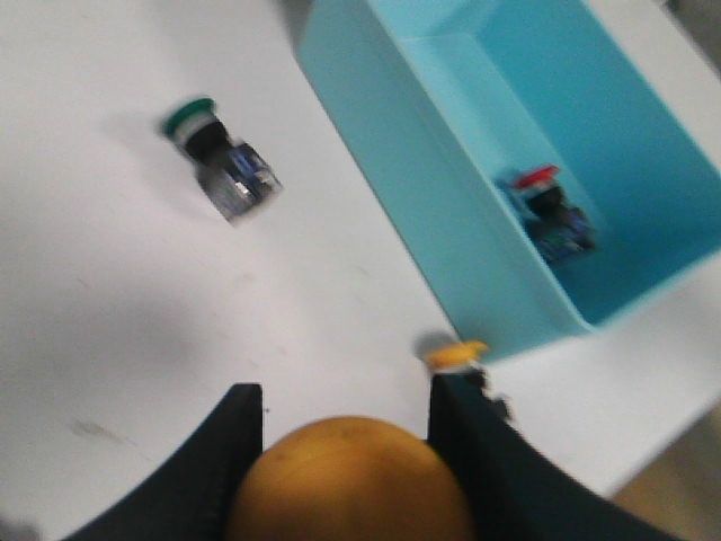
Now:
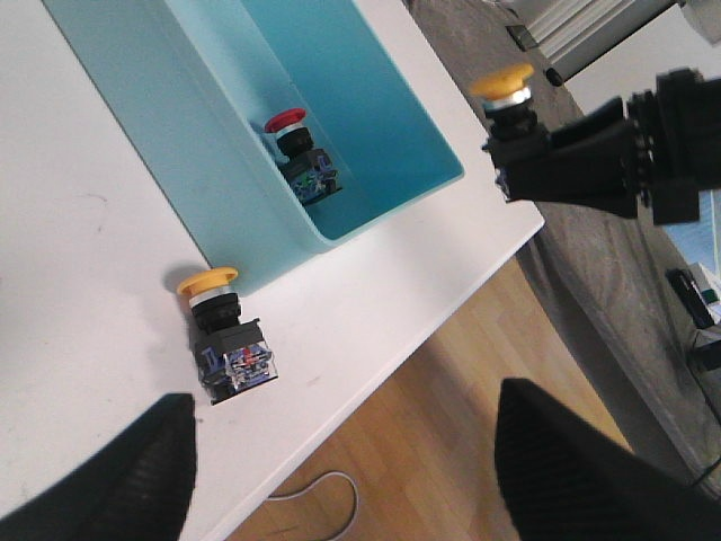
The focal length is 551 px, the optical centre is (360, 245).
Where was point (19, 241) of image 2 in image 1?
[299, 311]
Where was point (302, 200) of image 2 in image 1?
[551, 261]
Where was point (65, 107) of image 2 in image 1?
[335, 186]
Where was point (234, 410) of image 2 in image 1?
hidden
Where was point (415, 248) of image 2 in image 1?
[687, 308]
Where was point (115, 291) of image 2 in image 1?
[373, 357]
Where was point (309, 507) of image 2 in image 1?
out of view
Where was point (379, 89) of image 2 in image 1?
[642, 131]
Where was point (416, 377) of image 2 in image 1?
hidden
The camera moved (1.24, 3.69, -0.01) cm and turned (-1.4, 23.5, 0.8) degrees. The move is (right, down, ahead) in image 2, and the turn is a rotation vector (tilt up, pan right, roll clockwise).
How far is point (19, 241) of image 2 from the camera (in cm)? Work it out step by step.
In image 1: (299, 311)
Lens distortion: small
Corrected for the turn = (299, 311) rotated by (1.4, -23.5, -0.8) degrees = (46, 308)
Parallax in y = 308 - 241 = 67 px
Pixels from centre = 308 - 245 = 63 px
Depth = (focal length × move down - pixels from centre × move ahead) / parallax = (551 × 3.69 - 63 × (-0.01)) / 67 = (2033.19 - (-0.63)) / 67 = 2033.82 / 67 = 30.4 cm
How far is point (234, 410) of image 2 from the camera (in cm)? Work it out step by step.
In image 1: hidden, so can't triangulate
Depth ≈ 34.6 cm
